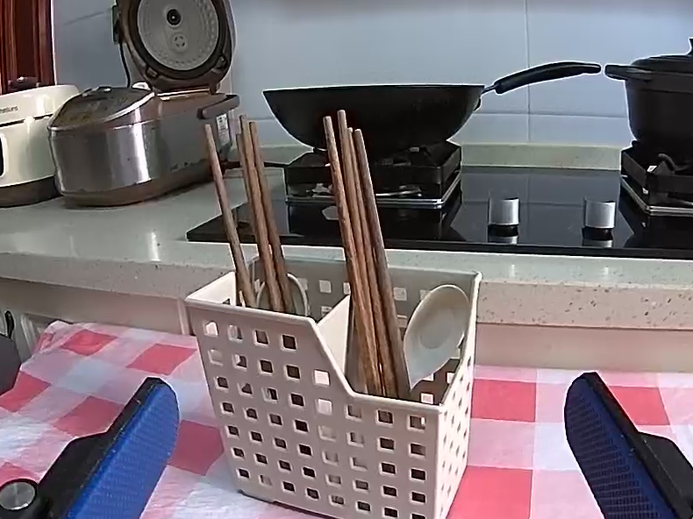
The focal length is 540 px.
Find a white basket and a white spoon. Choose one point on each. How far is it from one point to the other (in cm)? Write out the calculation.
White basket: pixel (308, 443), depth ~ 29.4 cm
White spoon: pixel (439, 320), depth ~ 32.1 cm
Offset across the image ~ 10.3 cm
Depth offset = 32.1 - 29.4 = 2.7 cm
Straight-line distance = sqrt(offset across the image**2 + depth offset**2) = sqrt(10.3**2 + 2.7**2) = 10.6 cm
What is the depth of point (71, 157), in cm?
78.4
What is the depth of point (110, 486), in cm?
8.4
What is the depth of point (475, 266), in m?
0.477
